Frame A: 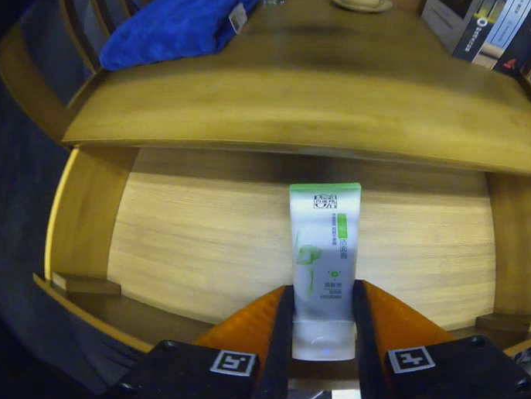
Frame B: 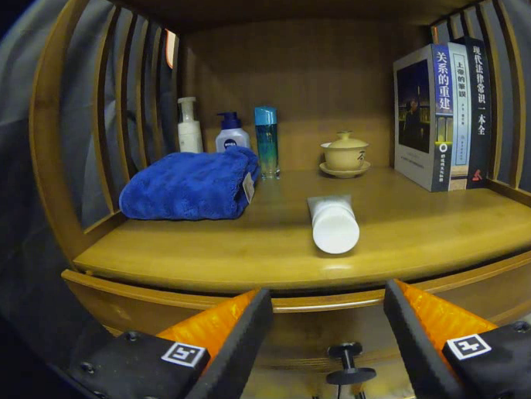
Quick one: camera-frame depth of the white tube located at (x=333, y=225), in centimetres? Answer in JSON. {"answer_cm": 20.3}
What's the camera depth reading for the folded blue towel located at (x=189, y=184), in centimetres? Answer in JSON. {"answer_cm": 29.8}
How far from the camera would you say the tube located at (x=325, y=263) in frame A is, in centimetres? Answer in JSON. {"answer_cm": 13.9}
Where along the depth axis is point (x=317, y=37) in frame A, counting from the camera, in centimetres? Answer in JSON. {"answer_cm": 23.2}
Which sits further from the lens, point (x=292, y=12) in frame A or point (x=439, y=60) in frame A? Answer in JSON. {"answer": "point (x=292, y=12) in frame A"}
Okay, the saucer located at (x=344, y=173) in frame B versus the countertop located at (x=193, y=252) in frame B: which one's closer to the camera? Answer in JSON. {"answer": "countertop"}
